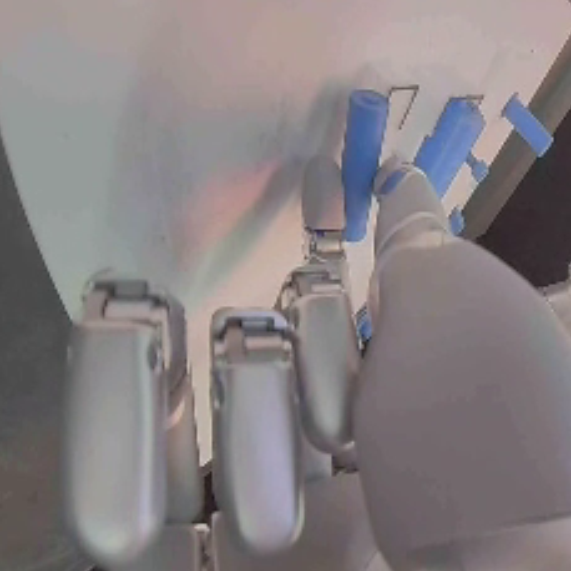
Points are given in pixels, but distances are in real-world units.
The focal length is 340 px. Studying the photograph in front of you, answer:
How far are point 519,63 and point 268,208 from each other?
19.7 cm

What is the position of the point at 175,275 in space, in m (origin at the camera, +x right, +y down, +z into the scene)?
(-0.041, -0.003, 0.125)

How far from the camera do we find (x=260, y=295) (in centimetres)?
17.5

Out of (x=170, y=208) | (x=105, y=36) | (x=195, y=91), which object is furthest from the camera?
(x=170, y=208)

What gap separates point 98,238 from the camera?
93mm

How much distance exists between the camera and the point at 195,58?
7.6cm

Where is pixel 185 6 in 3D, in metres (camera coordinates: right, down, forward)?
(-0.025, -0.048, 0.066)

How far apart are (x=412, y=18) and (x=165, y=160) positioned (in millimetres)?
93

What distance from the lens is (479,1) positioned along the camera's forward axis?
0.112 m

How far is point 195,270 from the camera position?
13.0 centimetres

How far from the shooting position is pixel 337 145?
12.9cm

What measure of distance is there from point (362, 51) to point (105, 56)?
0.079 metres

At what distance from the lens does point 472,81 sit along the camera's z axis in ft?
0.509

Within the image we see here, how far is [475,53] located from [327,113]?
94 mm

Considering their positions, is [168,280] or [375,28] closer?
[375,28]

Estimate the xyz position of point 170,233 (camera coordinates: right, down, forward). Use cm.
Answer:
(-3.8, -1.3, 11.0)

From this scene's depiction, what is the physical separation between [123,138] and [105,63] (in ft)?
0.056

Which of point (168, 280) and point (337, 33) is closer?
point (337, 33)

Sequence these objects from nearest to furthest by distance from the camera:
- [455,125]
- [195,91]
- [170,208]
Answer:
[195,91] → [170,208] → [455,125]

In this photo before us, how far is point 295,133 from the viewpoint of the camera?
113 millimetres

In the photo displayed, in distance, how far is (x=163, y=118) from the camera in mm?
82
